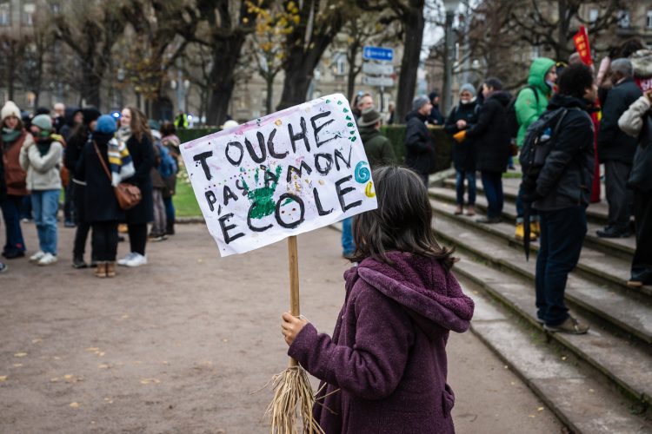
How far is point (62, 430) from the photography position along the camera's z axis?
473 centimetres

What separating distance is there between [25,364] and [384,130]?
1366cm

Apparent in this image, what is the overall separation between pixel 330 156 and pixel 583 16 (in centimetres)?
6255

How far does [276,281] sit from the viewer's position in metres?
9.27

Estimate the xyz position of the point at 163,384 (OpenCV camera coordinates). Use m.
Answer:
(-1.15, 1.19, 5.60)

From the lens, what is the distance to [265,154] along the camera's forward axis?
10.0 ft

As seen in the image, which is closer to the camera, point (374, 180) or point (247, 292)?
point (374, 180)

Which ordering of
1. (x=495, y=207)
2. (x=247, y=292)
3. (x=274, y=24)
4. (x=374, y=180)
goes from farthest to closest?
1. (x=274, y=24)
2. (x=495, y=207)
3. (x=247, y=292)
4. (x=374, y=180)

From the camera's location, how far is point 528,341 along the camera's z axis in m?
6.45

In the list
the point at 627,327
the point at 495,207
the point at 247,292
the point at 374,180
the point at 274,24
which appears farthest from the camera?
the point at 274,24

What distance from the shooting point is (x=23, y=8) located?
71.9m

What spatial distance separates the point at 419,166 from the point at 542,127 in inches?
202

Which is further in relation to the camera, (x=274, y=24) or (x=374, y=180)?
(x=274, y=24)

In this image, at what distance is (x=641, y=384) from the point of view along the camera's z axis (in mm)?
4926

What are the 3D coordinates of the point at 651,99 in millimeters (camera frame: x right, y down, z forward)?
(2645, -957, 6391)

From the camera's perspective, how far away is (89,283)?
906 cm

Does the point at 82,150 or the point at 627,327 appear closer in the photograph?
the point at 627,327

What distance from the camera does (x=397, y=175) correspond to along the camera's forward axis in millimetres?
2732

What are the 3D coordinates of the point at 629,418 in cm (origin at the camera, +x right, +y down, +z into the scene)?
(183, 122, 473)

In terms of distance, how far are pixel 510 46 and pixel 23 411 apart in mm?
31549

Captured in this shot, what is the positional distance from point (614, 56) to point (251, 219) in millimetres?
7397

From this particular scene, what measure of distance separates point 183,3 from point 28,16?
55514mm

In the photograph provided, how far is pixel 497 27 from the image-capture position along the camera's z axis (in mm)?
29531
